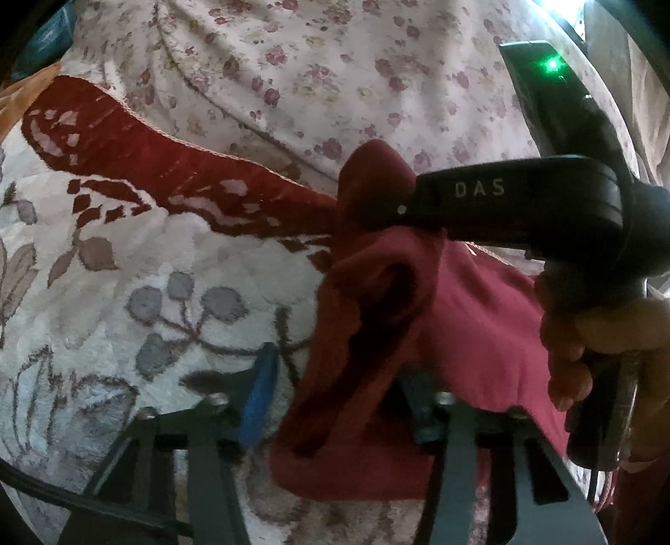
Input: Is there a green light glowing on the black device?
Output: Yes, near its top.
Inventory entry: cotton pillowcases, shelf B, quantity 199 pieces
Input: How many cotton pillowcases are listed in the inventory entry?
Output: 199 pieces
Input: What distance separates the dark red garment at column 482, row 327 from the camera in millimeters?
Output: Around 160 mm.
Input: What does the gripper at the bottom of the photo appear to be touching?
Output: It appears to be touching the red cloth.
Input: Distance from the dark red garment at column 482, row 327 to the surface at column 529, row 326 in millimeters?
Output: Around 90 mm.
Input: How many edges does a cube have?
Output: A cube has twelve edges.
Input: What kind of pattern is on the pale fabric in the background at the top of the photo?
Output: Floral
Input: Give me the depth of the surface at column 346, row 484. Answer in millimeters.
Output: Around 83 mm.
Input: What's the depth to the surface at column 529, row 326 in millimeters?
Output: Around 193 mm.
